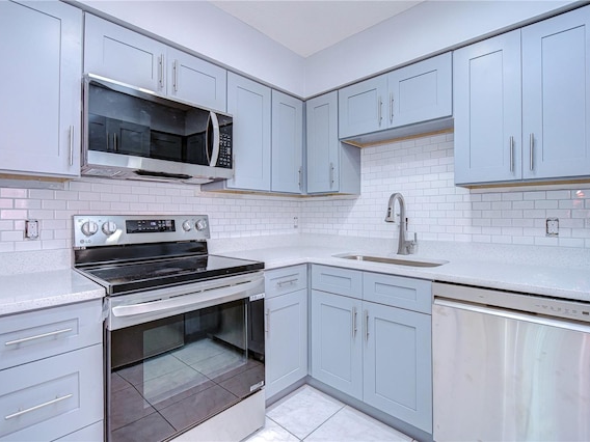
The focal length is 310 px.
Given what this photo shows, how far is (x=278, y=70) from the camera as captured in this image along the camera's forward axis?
2.49 m

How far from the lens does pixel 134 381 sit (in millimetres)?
1301

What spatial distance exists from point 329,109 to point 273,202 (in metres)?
0.95

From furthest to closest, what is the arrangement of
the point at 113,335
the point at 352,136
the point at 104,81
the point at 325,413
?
the point at 352,136 > the point at 325,413 > the point at 104,81 > the point at 113,335

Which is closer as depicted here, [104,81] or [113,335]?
[113,335]

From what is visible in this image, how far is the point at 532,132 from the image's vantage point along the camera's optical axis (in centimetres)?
168

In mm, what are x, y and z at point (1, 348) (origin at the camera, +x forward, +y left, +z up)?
(1023, 982, -426)

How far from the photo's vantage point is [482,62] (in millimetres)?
1828

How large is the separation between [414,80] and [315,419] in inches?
89.6

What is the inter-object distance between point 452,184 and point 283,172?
1265 millimetres

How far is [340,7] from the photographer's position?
2.10 m

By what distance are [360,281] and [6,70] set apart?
2.04 m

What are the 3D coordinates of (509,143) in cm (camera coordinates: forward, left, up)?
(174, -119, 43)

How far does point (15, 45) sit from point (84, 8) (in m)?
0.39

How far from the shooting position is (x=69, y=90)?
4.78ft

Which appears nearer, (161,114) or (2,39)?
(2,39)

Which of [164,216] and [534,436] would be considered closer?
[534,436]

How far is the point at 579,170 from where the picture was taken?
1559mm

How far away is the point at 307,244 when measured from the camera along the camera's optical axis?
10.2ft

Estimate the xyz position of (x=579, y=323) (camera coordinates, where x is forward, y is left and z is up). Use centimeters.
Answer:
(127, -114, -41)

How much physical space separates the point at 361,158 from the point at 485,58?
3.71 feet

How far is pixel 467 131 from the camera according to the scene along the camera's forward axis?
1.88m

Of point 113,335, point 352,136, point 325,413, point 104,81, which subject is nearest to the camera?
point 113,335
